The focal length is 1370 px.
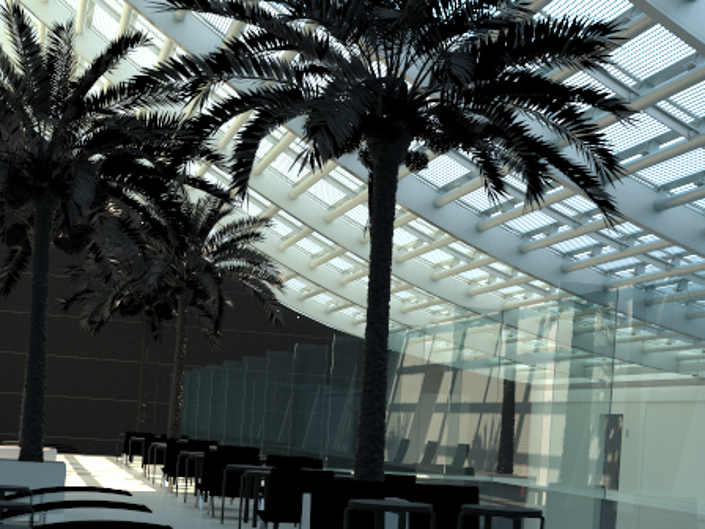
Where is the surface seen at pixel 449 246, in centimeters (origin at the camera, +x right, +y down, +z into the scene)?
(210, -37, 2980)

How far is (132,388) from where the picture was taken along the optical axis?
143 feet

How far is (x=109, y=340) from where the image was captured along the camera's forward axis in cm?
4345

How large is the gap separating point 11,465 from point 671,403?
10762 mm

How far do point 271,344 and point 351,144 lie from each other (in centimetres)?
3103

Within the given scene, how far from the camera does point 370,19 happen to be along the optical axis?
44.3 feet

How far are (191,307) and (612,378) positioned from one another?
30420mm

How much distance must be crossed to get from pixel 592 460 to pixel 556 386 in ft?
2.23

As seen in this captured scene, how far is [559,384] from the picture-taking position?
10903mm

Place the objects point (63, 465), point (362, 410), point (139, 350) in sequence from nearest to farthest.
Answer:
point (362, 410), point (63, 465), point (139, 350)

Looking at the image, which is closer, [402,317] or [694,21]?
[694,21]

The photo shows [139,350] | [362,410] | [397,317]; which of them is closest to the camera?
[362,410]

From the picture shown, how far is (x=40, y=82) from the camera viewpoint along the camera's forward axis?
60.7 feet

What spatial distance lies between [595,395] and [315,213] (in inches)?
851

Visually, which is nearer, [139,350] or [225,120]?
[225,120]

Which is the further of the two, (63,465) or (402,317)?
(402,317)

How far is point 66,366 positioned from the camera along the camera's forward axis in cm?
4310

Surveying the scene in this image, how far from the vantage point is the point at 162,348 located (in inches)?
1724

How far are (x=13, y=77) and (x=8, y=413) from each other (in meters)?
26.3

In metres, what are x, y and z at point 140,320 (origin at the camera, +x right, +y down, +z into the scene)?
(-6.56, 1.81, 43.72)

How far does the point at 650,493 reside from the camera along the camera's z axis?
10073 mm

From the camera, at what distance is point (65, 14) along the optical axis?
3147 centimetres

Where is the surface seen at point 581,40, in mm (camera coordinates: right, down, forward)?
(2148, -2076, 13037)
